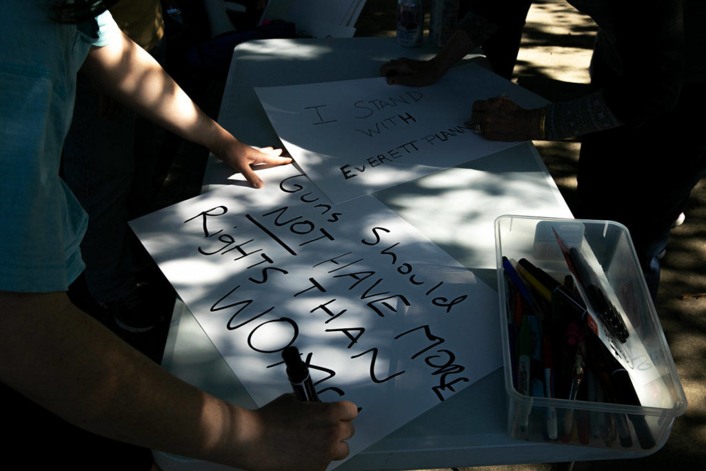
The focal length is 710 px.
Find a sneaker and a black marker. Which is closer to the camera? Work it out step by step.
Sneaker: at (134, 312), depth ≈ 188.9 cm
Black marker: at (298, 375), depth ≈ 86.5 cm
Compare the depths: 86.5 < 188.9
Answer: black marker
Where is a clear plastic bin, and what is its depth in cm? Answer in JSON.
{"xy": [628, 353], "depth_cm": 95.2}
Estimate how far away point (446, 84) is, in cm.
154.7
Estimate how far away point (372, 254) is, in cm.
110.0
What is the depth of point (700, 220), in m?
2.499
